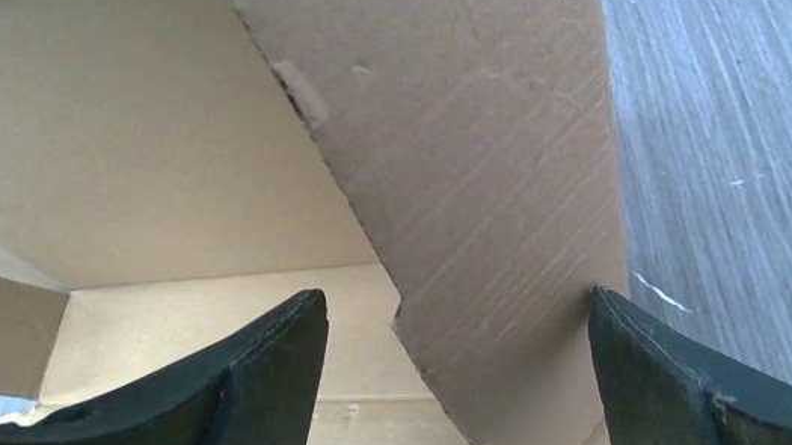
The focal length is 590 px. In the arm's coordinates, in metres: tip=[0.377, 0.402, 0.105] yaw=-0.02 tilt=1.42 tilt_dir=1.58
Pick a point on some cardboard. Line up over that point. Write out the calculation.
Cardboard: pixel (417, 0)
Where the gripper would land: (509, 392)
Error right in the picture ≈ 0.016 m (measured parallel to the ground, though from here the point appears left of the landing spot)
Error up in the picture ≈ 0.005 m
Picture right, in the arm's axes = (cos(yaw), sin(yaw)) = (cos(-0.02), sin(-0.02)) = (1.000, -0.020)
Picture up, in the arm's axes = (-sin(yaw), cos(yaw)) = (0.020, 1.000)
Move = error right * picture right + error up * picture up = 0.016 * (1.000, -0.020) + 0.005 * (0.020, 1.000) = (0.016, 0.005) m
Goal = tip + move = (0.377, 0.402) + (0.016, 0.005) = (0.393, 0.407) m
Length of the move = sqrt(0.016^2 + 0.005^2) = 0.017 m
Already lined up (within 0.02 m)? 0.017 < 0.02, so yes
